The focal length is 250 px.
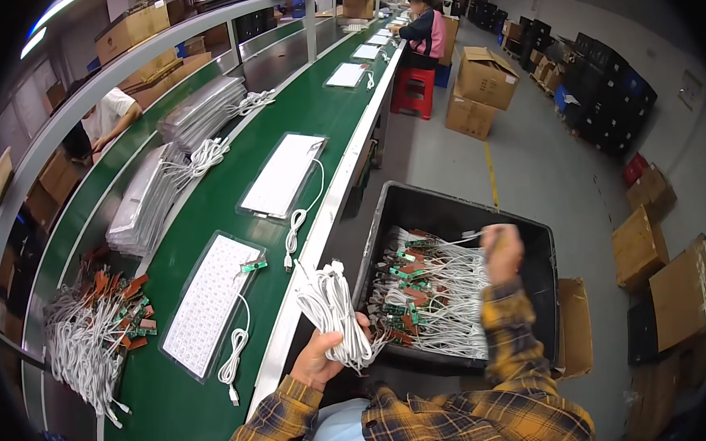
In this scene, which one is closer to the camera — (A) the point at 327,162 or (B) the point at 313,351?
(B) the point at 313,351

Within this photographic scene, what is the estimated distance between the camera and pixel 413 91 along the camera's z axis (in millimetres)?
2053

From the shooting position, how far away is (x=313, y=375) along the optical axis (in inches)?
12.02

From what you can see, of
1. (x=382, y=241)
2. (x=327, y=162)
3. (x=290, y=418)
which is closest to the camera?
(x=290, y=418)

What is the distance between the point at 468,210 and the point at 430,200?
156 millimetres

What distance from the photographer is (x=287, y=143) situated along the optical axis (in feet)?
2.389

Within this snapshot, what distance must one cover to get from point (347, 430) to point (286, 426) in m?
0.088

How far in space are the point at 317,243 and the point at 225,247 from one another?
0.717ft

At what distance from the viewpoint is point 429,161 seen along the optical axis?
1.875 m

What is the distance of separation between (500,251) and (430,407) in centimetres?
26.1

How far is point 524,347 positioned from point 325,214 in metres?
0.497

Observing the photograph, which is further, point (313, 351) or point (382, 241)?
point (382, 241)

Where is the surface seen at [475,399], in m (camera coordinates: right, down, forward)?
(0.167, 0.246, 0.247)

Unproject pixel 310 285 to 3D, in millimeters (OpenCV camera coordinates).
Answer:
(-56, 86, 318)

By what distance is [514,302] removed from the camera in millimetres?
331

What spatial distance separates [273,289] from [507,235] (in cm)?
45.0

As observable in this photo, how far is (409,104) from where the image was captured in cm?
215.6

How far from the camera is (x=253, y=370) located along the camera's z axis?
38.2cm

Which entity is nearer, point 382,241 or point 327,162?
point 327,162

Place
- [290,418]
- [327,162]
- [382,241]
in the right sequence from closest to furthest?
[290,418], [327,162], [382,241]

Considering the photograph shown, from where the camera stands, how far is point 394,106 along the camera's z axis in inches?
85.54

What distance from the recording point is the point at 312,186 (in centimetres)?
62.7

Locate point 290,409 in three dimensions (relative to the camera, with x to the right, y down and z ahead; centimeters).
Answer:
(-9.1, 26.2, 26.7)
